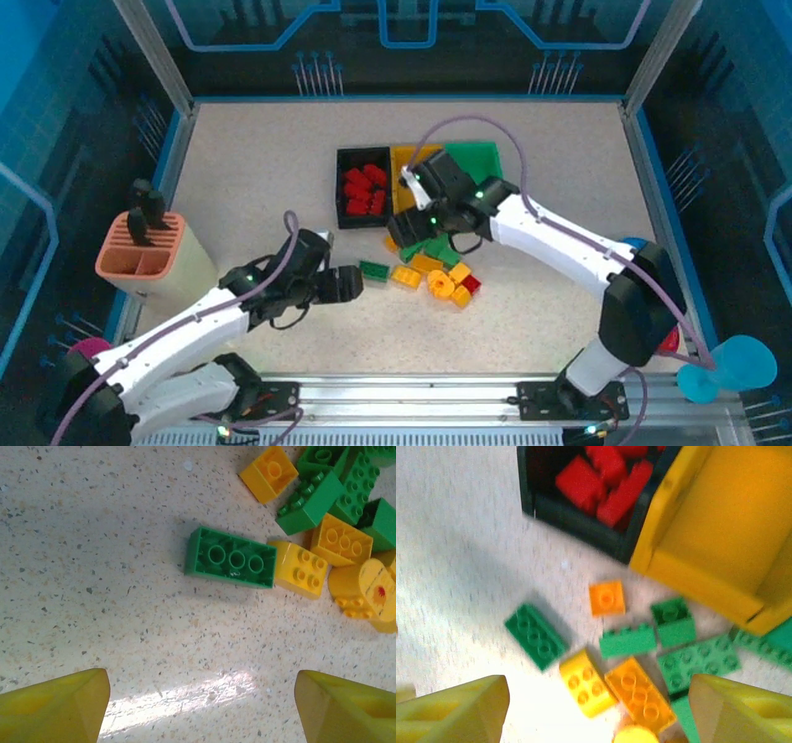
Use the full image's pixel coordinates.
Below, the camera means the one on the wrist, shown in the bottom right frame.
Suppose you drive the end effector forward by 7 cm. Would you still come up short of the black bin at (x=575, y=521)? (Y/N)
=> Y
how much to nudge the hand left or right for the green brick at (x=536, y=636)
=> left: 6 cm
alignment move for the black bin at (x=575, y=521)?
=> left: 2 cm, up: 4 cm
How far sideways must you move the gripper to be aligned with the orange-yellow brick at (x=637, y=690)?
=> right: 4 cm
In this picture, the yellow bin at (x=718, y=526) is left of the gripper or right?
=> right
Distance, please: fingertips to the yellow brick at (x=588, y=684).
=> around 14 cm
